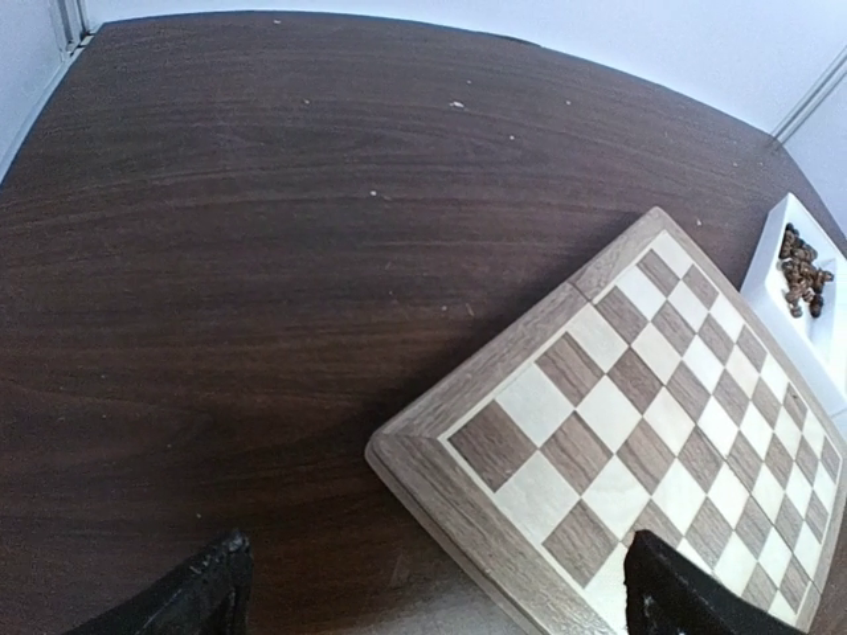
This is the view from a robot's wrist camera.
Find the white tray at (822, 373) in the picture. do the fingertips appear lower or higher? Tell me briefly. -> In the picture, the fingertips appear lower than the white tray at (822, 373).
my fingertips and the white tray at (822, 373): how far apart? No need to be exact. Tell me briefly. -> Around 37 centimetres, I'd say.
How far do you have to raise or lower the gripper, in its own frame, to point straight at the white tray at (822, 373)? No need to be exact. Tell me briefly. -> It's 6 centimetres down.
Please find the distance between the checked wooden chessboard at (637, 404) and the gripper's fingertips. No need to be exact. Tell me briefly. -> Around 16 centimetres to the checked wooden chessboard.
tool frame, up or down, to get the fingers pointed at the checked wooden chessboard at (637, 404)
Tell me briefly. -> Move down.
